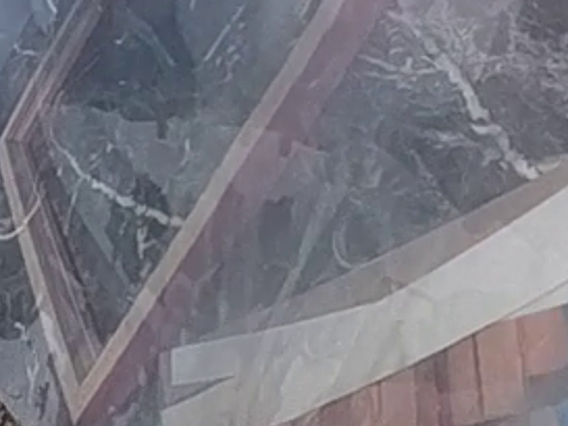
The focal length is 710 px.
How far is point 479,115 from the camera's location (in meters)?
0.231

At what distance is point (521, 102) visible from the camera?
0.719 ft

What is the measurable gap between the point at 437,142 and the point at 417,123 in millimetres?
14

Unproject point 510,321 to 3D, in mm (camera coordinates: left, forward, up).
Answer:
(-64, 194, -31)

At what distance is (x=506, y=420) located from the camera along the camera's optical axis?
0.184 m

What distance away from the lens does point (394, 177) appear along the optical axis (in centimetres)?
25.1

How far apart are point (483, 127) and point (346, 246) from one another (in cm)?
6.5

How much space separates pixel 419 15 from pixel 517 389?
0.149 metres

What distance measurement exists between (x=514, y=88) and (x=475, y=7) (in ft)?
0.137

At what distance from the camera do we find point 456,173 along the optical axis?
23.0 centimetres

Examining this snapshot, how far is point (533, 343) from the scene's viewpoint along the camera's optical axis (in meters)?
0.186

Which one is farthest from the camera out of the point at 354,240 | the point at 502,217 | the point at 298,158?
the point at 298,158

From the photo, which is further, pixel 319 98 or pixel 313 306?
pixel 319 98

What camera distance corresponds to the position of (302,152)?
0.293 m

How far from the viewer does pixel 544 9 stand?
22.2 centimetres

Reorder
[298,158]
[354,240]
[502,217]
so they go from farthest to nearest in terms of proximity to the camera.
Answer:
[298,158] > [354,240] > [502,217]

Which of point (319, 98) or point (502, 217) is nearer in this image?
point (502, 217)

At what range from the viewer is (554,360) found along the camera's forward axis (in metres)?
0.180

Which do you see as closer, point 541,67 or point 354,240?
point 541,67

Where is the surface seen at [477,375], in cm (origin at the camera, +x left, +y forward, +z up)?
(-5.5, 19.7, -4.7)

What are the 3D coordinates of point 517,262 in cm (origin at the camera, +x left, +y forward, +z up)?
(-6.7, 19.9, -1.5)

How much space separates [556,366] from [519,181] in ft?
0.193

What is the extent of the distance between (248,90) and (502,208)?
0.533ft
